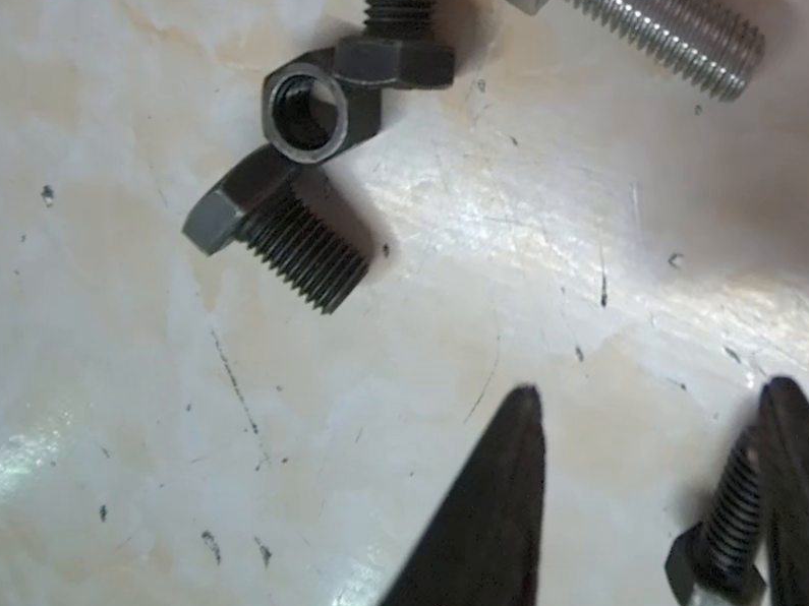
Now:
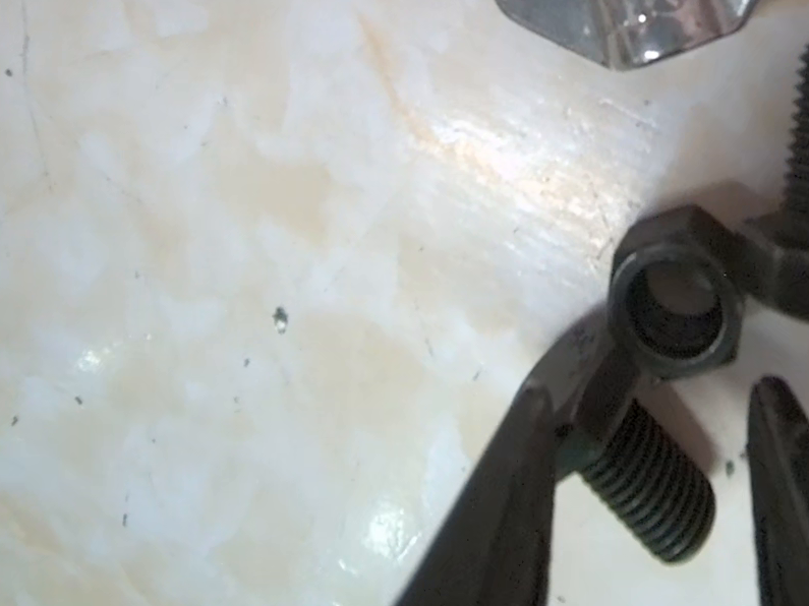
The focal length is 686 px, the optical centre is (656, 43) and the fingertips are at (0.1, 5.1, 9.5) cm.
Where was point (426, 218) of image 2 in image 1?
[152, 92]
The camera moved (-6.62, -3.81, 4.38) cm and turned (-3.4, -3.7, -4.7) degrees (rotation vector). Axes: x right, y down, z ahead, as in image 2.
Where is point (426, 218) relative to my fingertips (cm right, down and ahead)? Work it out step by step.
Same point in image 1: (152, 92)
Lens distortion: small
Corrected for the turn = (152, 92) rotated by (3.4, 3.7, 4.7) degrees = (217, 12)
Disparity in x = 217 − 426 = -209 px
Pixels from centre = 217 − 656 = -439 px
Depth = (focal length × move right − pixels from centre × move ahead) ÷ disparity = (686 × (-6.62) − (-439) × 4.38) ÷ (-209) = (-4541.32 − (-1922.82)) ÷ (-209) = -2618.5 ÷ (-209) = 12.5 cm
Right of the camera ≈ -4.2 cm
Down from the camera ≈ 3.0 cm
Offset = (right, down, depth) − fingertips = (-4.2, 3.0, 12.5) − (0.1, 5.1, 9.5) = (-4.3, -2.1, 3.0) cm
Between the fingers? no
